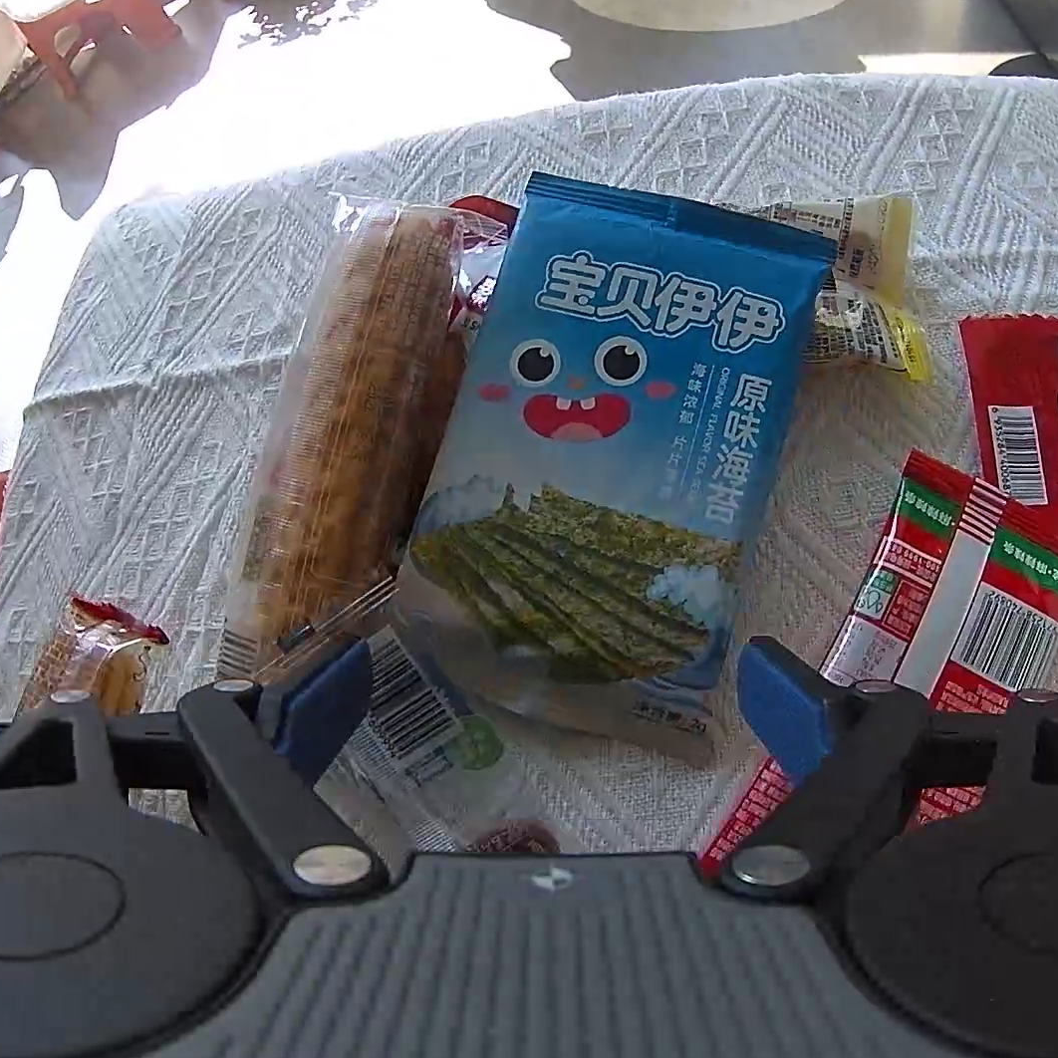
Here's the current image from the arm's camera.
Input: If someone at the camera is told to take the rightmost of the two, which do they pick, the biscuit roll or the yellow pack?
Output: The yellow pack.
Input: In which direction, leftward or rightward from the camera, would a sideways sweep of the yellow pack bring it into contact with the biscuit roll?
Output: Leftward.
